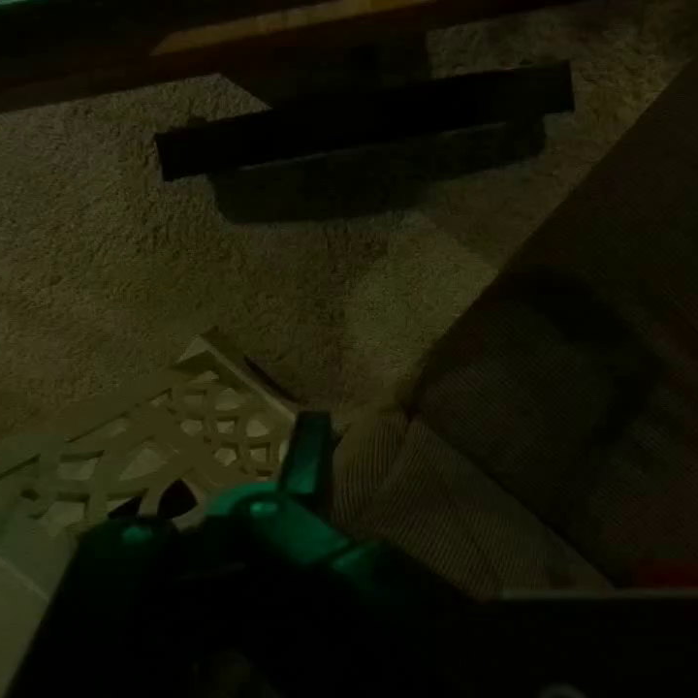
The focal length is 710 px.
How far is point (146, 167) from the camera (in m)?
1.184
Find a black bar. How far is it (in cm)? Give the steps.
Position in the image: (335, 122)
Edges: (158, 153), (570, 83)
Size in the image = sqrt((570 - 158)**2 + (153 - 83)**2) = 418 px
True size ~ 61.2 cm
Distance = focal length * true size / size in the image = 710 * 61.2 / 418 = 104.0 cm
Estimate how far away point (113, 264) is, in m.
1.224
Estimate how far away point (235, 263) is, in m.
1.197
